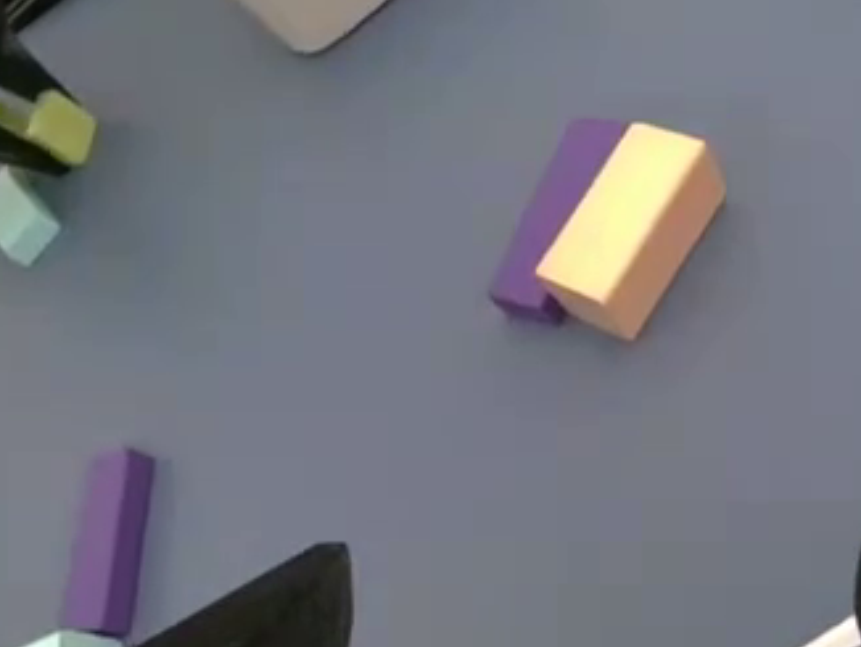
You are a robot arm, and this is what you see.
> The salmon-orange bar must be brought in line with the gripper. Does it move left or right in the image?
left
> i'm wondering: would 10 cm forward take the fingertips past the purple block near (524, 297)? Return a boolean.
False
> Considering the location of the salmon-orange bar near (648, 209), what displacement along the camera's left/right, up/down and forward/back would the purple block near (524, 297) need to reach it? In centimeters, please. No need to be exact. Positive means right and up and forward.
[4, 2, -2]
